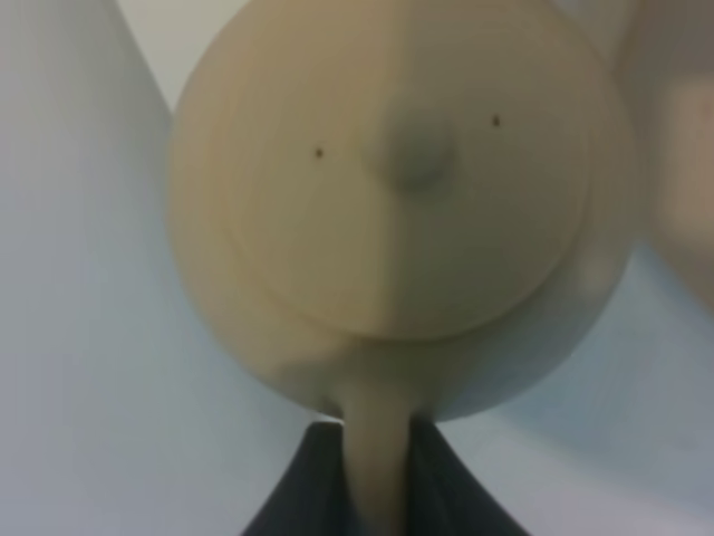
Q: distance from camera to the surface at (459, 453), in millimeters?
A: 245 mm
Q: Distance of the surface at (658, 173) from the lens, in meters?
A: 0.16 m
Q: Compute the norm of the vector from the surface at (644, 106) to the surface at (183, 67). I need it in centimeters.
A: 16 cm
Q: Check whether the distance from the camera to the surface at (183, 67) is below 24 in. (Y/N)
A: Y
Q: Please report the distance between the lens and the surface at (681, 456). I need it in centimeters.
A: 19 cm
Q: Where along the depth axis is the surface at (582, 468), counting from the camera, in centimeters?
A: 21 cm
